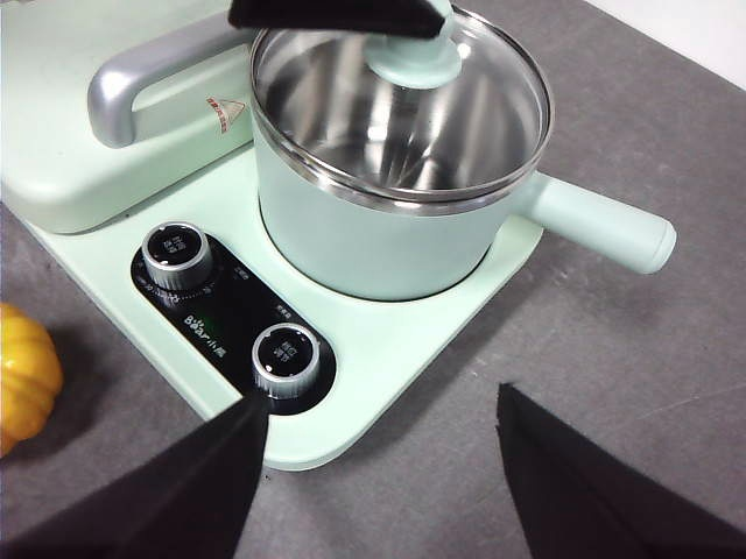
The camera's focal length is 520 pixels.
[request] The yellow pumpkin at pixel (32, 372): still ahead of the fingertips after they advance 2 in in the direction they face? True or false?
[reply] true
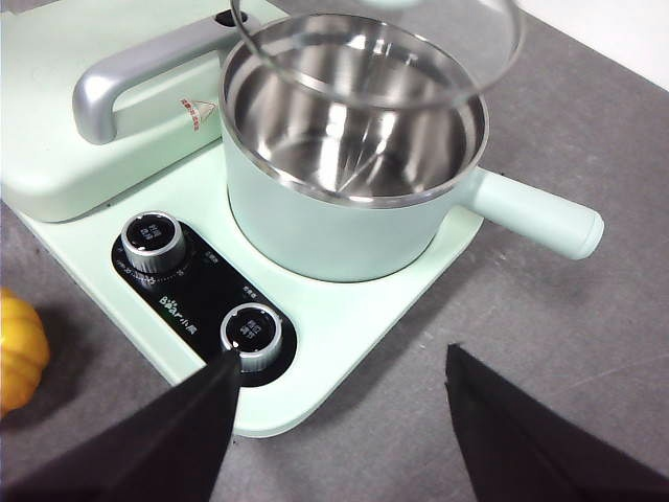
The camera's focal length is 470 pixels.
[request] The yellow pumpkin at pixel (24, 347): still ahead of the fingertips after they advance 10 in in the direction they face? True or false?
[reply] false
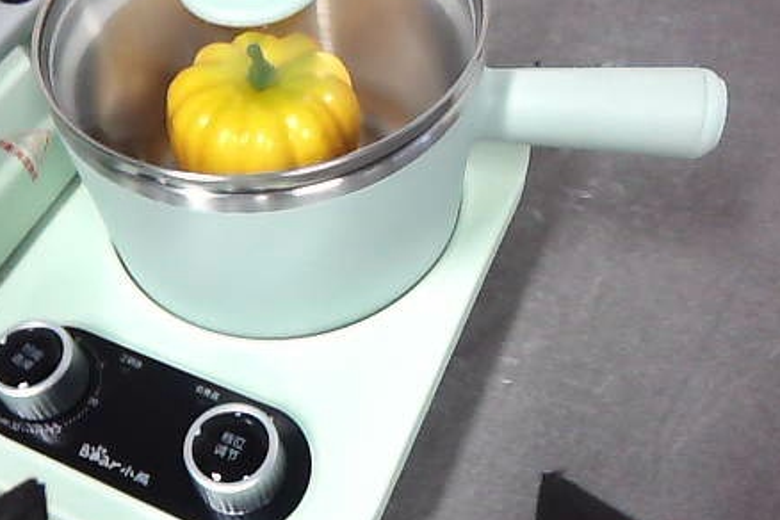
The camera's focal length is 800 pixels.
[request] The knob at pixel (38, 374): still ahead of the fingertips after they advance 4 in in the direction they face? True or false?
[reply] true
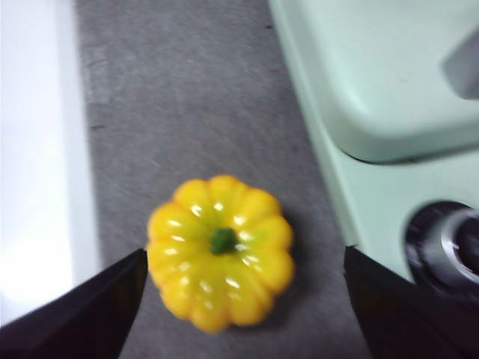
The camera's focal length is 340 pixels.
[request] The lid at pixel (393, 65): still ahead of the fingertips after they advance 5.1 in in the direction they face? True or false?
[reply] false
